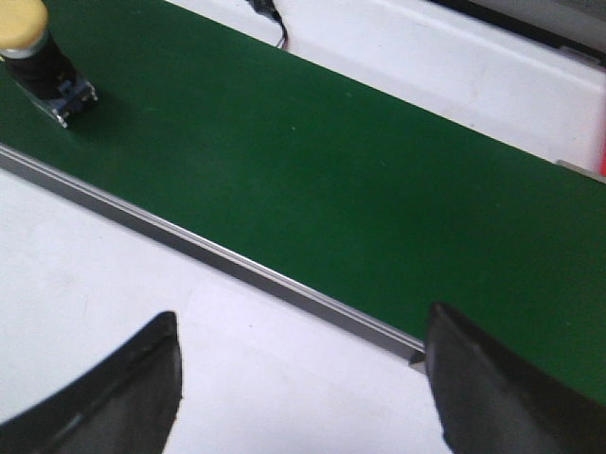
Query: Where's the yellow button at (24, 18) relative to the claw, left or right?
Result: left
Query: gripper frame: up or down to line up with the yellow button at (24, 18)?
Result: up
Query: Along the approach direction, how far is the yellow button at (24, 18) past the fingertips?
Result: 0.146 m
